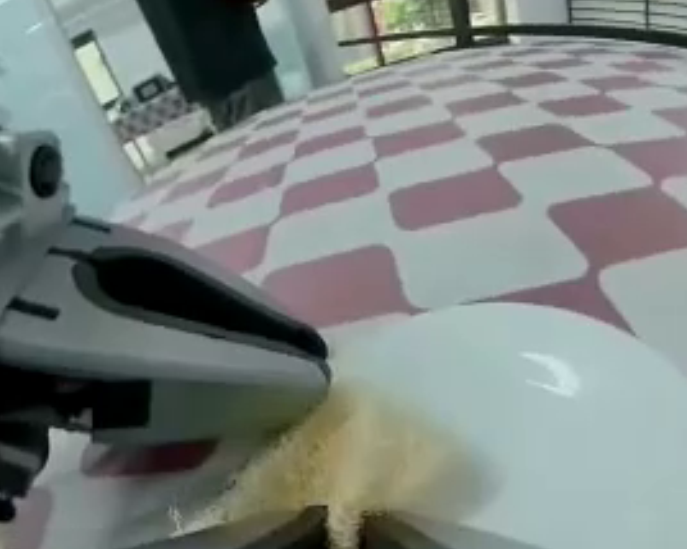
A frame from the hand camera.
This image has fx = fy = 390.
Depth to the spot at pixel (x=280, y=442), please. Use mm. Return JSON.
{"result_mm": 133}

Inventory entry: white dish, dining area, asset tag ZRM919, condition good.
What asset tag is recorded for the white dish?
The white dish's asset tag is ZRM919.

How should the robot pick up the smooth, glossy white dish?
Grip the rim gently and keep it level.

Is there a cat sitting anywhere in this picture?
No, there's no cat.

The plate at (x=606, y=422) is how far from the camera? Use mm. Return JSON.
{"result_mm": 107}

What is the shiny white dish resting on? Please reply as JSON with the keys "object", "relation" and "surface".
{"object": "shiny white dish", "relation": "on", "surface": "red and white checkered tablecloth"}

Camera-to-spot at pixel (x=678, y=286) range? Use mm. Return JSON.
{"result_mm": 146}

